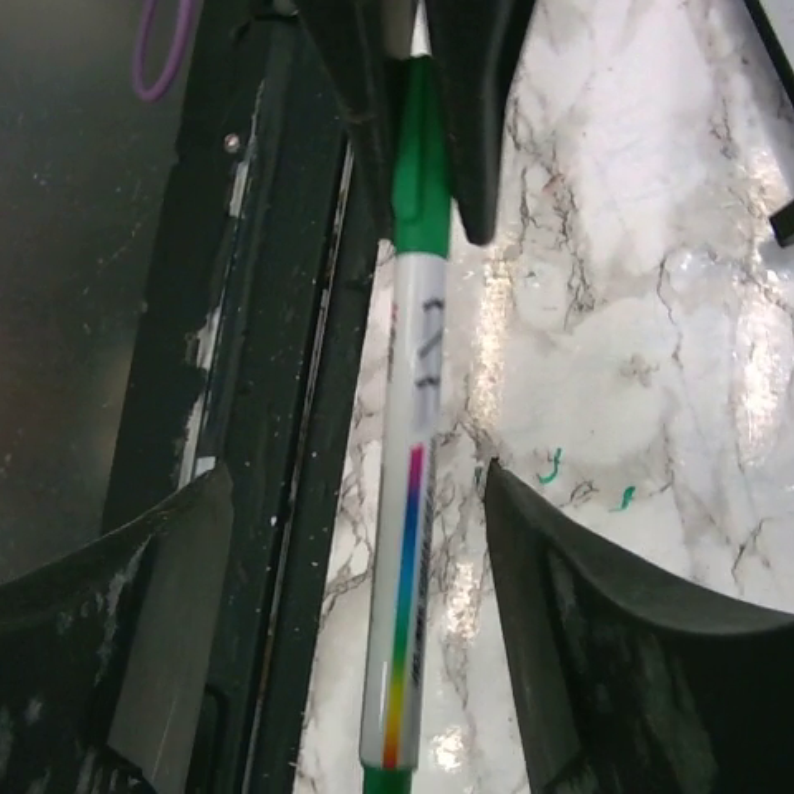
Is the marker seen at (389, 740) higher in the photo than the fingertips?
nope
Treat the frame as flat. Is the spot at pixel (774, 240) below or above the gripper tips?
above
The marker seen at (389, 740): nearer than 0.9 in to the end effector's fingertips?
nope
